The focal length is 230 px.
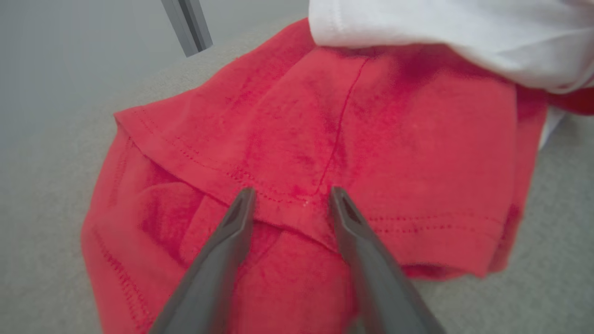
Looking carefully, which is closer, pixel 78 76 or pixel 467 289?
pixel 467 289

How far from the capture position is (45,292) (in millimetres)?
95

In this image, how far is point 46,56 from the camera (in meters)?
0.324

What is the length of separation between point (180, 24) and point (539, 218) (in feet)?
1.834

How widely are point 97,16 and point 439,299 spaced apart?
52.8cm

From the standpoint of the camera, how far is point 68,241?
110mm

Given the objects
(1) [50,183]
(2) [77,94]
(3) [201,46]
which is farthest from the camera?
(3) [201,46]

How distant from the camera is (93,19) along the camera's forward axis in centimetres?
33.8

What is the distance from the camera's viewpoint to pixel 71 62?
0.350 meters

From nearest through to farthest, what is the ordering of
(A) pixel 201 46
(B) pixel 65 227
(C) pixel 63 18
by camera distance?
(B) pixel 65 227 → (C) pixel 63 18 → (A) pixel 201 46

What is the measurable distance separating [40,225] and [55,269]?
0.035m

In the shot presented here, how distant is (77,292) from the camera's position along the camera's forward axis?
0.094 meters

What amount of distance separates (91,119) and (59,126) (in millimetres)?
29

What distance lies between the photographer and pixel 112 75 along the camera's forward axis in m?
0.399

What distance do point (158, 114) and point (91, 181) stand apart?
0.057 m

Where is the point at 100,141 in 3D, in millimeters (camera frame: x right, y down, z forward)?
(-141, -15, 160)

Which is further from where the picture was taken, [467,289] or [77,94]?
[77,94]

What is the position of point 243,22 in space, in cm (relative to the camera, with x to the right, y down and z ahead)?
(-11.6, -31.6, 51.0)

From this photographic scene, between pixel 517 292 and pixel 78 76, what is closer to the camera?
pixel 517 292

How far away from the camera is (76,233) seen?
4.42 inches

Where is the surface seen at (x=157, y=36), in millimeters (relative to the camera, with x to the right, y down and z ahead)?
(-256, -233, 413)

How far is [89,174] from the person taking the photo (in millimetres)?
138

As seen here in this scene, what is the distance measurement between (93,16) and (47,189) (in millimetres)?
355
